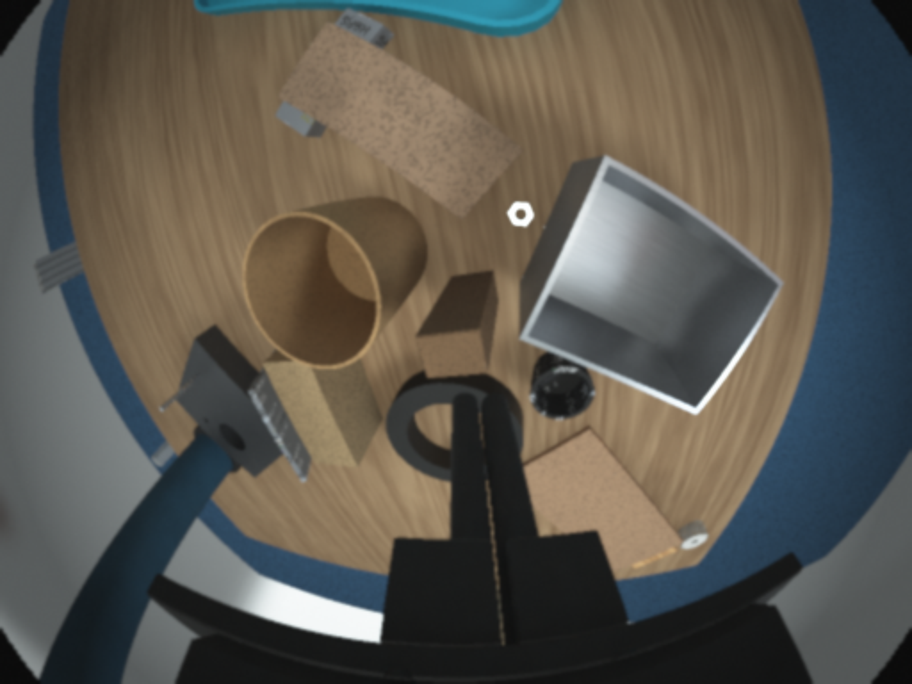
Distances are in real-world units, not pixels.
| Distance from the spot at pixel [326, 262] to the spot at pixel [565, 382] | 8 inches |
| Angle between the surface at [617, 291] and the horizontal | 0 degrees |
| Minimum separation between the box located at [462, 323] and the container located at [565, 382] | 2 inches |
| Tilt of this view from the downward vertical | 30 degrees |
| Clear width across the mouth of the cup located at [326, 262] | 3 inches |
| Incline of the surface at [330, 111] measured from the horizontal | 10 degrees |
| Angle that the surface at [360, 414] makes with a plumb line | 0 degrees |
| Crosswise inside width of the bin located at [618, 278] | 3 inches |
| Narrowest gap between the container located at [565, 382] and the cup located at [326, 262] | 4 inches |
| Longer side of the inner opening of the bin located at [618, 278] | 4 inches |
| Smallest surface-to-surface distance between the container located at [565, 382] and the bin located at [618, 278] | 1 inch |
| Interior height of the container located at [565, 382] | 1 inch |
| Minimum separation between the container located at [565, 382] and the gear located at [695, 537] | 12 inches |
